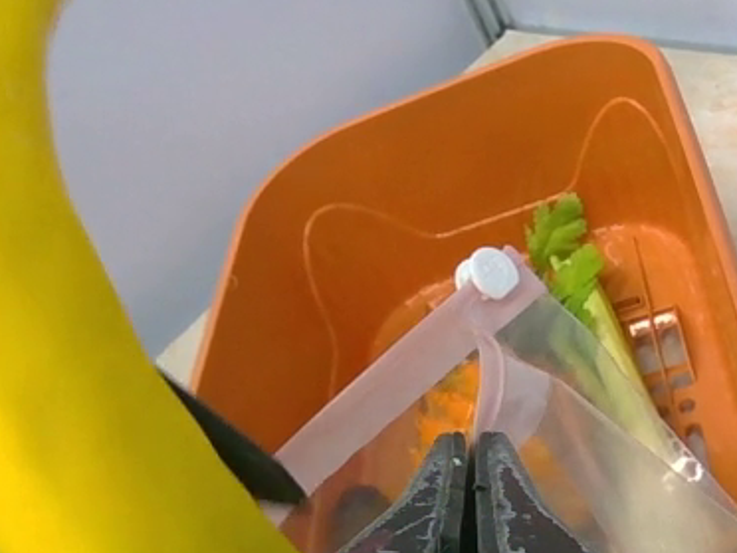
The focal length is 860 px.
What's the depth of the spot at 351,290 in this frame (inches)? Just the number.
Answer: 24
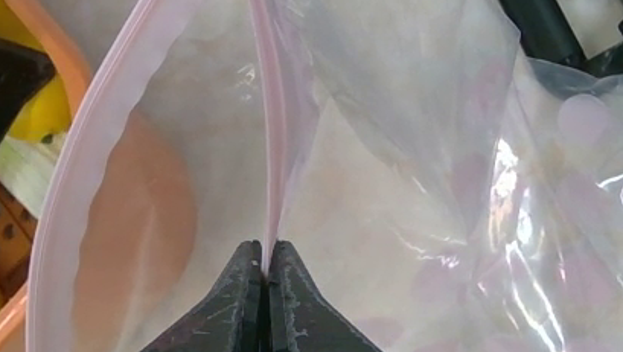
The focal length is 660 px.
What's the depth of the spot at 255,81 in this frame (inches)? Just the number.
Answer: 16
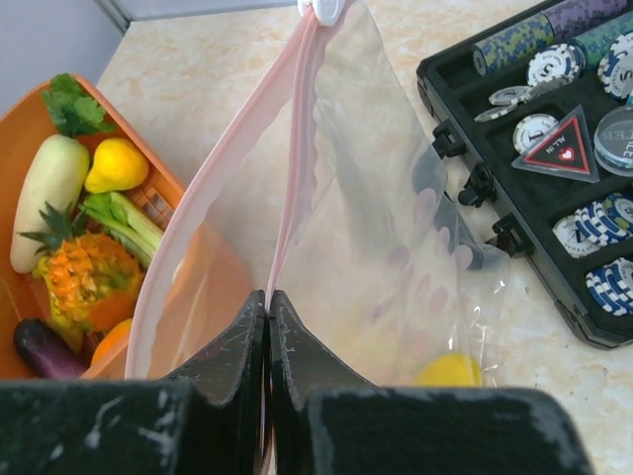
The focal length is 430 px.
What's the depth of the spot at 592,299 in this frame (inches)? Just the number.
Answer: 13
